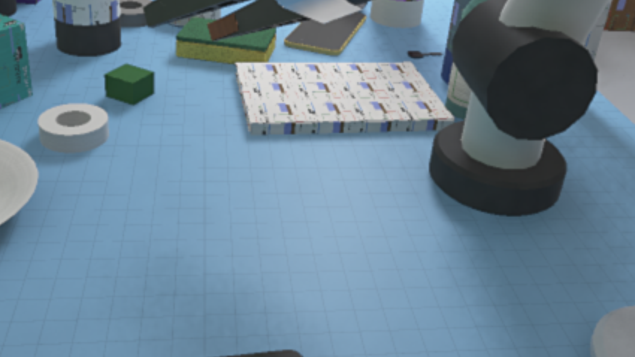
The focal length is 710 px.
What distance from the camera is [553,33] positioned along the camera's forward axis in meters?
0.554

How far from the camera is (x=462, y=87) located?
762mm

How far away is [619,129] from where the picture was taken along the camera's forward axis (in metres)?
0.791

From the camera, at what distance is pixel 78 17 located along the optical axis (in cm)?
80.7

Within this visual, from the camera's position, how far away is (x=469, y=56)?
0.604 m

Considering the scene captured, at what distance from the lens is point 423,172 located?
67.8 centimetres

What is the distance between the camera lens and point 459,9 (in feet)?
2.647

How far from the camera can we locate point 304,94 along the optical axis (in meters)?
0.767

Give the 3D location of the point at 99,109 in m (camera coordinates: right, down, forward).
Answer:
(-0.211, -0.067, 0.688)

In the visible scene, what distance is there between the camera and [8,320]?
477mm
